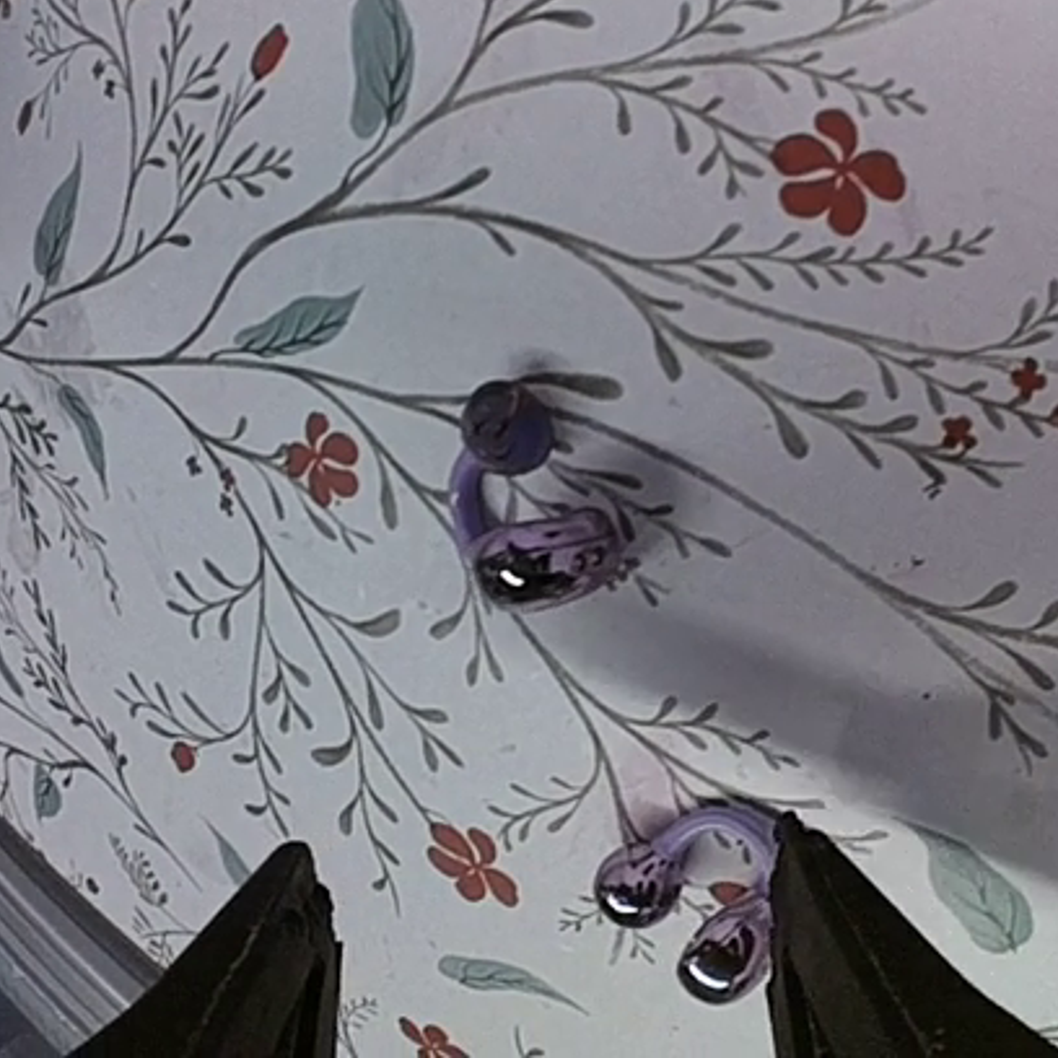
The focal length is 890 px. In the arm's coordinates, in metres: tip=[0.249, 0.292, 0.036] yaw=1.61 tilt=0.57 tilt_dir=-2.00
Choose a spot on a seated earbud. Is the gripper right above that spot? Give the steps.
Seated earbud: at (641, 877)
Going straight down, the gripper lands at: (652, 764)
Error right in the image ≈ 0.001 m
Error up in the image ≈ -0.016 m
Image right, in the arm's axes = (cos(yaw), sin(yaw)) = (cos(1.61), sin(1.61)) = (-0.039, 0.999)
Image up, in the arm's axes = (-sin(yaw), cos(yaw)) = (-0.999, -0.039)
Move = error right × image right + error up × image up = 0.001 × (-0.039, 0.999) + (-0.016) × (-0.999, -0.039) = (0.016, 0.002) m
Goal = tip + move = (0.249, 0.292) + (0.016, 0.002) = (0.265, 0.294) m
Distance to move = √(0.016² + 0.002²) = 0.016 m
Lined up (within 0.02 m)? 0.016 < 0.02, so yes
